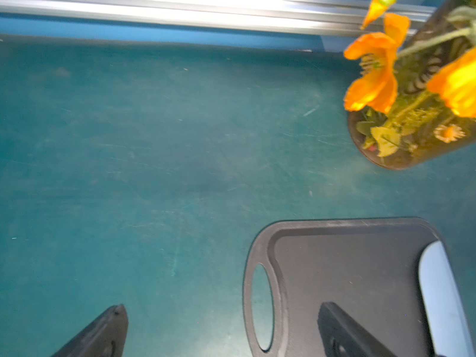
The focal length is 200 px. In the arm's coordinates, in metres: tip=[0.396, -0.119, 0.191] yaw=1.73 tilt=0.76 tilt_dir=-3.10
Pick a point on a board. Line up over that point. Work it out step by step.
Board: at (343, 272)
Where the gripper would land: (211, 267)
Error right in the picture: about 0.183 m
Error up in the picture: about -0.008 m
Picture right, in the arm's axes = (cos(yaw), sin(yaw)) = (cos(1.73), sin(1.73)) = (-0.159, 0.987)
Picture up, in the arm's axes = (-sin(yaw), cos(yaw)) = (-0.987, -0.159)
Move = error right * picture right + error up * picture up = 0.183 * (-0.159, 0.987) + (-0.008) * (-0.987, -0.159) = (-0.021, 0.182) m
New position = tip + move = (0.396, -0.119) + (-0.021, 0.182) = (0.375, 0.063) m
Distance to move = sqrt((-0.021)^2 + 0.182^2) = 0.183 m
Already lined up (within 0.02 m)? 0.183 >= 0.02, so no
